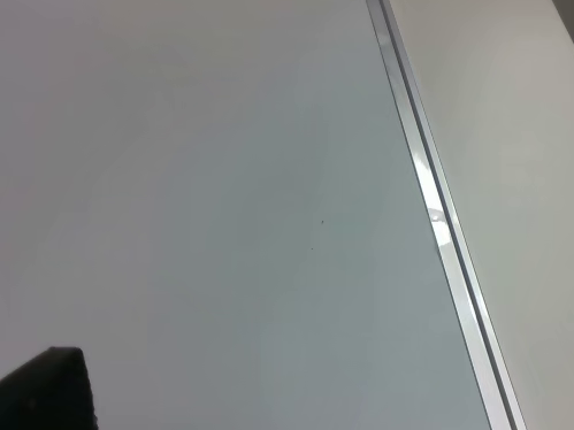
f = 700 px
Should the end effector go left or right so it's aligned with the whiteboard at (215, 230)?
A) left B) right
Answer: A) left
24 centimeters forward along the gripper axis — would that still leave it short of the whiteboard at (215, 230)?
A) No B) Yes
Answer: B) Yes
